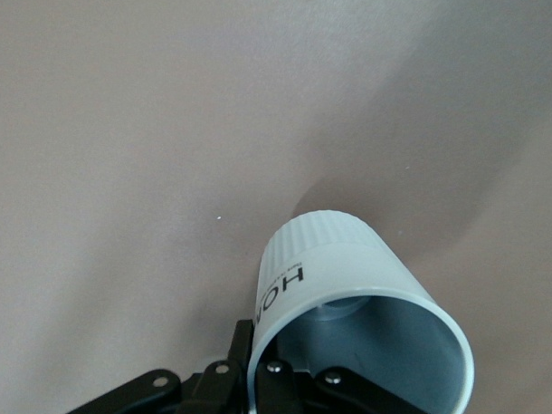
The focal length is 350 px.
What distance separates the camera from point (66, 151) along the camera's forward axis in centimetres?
23.6

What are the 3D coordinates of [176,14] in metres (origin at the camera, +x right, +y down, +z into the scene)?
(-0.061, -0.119, 0.217)

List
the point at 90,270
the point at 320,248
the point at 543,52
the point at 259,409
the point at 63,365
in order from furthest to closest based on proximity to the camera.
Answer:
the point at 63,365
the point at 90,270
the point at 543,52
the point at 320,248
the point at 259,409

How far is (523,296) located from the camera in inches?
9.20

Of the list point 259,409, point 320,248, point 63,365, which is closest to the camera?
point 259,409

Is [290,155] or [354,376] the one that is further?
[290,155]

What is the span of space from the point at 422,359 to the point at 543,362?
0.519ft

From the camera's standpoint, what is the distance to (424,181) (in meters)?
0.224

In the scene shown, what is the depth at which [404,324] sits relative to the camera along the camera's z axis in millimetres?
174

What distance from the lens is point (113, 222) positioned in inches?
9.66

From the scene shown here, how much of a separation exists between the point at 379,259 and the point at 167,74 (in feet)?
0.569

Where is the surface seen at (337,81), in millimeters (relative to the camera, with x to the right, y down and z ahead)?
(38, -78, 216)

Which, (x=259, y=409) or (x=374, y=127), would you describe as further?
(x=374, y=127)

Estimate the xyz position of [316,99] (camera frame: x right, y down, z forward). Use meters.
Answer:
(0.025, -0.068, 0.220)

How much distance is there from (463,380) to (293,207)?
13.7cm

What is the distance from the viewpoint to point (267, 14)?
0.694 ft

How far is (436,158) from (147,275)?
0.698 ft

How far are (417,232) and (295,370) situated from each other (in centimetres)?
14.7

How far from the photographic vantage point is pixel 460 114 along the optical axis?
212mm

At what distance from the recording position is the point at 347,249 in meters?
0.149

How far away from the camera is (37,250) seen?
0.255 meters

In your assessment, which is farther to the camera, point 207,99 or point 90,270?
point 90,270

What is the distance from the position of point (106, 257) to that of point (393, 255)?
0.197 m
